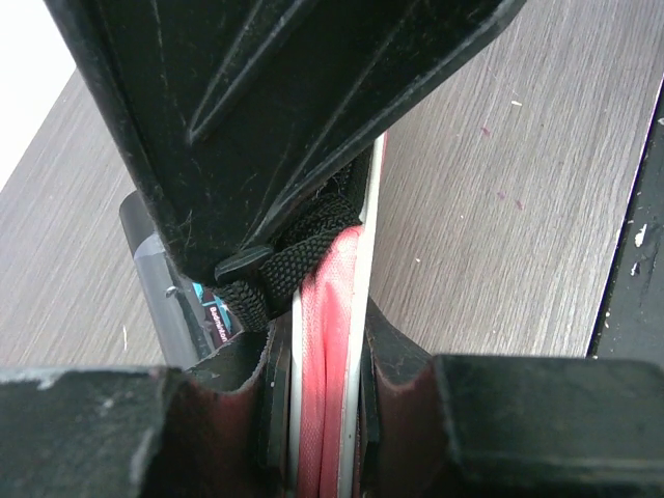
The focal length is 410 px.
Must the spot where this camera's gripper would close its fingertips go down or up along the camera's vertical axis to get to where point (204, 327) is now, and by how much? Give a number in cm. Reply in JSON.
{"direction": "down", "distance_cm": 3.8}

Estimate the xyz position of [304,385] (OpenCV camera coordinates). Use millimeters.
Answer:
(-6, 30, 90)

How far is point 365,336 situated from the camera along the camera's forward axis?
0.100 metres

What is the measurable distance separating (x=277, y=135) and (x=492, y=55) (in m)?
0.365

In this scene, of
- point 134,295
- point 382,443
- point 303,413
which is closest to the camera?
point 382,443

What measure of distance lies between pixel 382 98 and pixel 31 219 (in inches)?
22.94

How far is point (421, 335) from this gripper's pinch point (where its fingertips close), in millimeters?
177

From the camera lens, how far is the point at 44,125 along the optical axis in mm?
567

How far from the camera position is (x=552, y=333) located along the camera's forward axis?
278 millimetres

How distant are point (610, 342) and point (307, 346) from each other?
10.14 inches

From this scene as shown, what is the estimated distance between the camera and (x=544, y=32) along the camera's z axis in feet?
1.166

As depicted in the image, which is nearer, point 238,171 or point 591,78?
point 238,171

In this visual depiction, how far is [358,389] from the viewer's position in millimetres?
90

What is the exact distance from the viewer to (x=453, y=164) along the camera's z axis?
0.343 m

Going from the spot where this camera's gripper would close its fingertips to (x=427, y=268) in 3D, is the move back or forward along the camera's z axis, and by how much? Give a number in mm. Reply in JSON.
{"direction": "forward", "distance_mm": 172}

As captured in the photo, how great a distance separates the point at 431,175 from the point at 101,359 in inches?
14.16

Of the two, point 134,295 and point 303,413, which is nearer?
point 303,413

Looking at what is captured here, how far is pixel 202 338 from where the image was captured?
29.9 centimetres

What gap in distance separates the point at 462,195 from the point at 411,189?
0.139 ft

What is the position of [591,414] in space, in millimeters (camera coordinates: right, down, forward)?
(21, 13, 32)

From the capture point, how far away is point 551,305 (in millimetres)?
283

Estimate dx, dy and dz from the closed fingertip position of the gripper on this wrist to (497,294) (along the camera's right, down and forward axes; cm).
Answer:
(12.4, 1.3, 14.8)

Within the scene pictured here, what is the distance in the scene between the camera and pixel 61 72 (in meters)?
0.594

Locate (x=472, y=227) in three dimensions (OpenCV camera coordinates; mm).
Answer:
(110, -18, 320)

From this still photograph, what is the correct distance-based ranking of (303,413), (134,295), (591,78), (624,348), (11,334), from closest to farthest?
(303,413) → (624,348) → (591,78) → (134,295) → (11,334)

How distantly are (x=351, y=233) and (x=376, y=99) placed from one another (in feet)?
0.109

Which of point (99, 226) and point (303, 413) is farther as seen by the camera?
point (99, 226)
